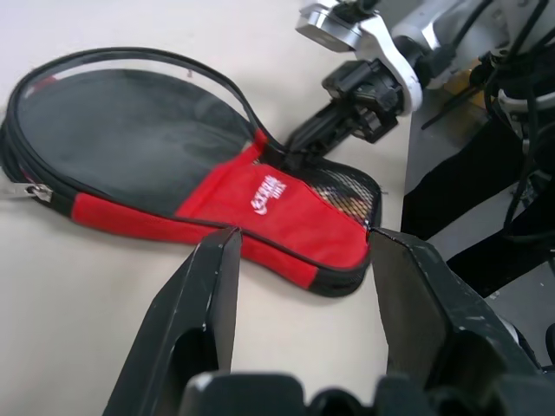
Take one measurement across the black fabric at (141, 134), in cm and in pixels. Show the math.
Real size ≈ 13.0 cm
Edges: (40, 87), (212, 168)
Size in pixels = √((212 − 40)² + (168 − 87)²) = 190 px
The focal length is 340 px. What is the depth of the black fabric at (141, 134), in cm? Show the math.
Distance from the camera = focal length × real size ÷ size in pixels = 340 × 13.0 ÷ 190 = 23.3 cm
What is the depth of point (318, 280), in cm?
22.8
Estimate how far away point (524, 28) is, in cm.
24.6
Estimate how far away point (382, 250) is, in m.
0.095
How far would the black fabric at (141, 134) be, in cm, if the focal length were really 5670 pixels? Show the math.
Distance from the camera = focal length × real size ÷ size in pixels = 5670 × 13.0 ÷ 190 = 387.9 cm
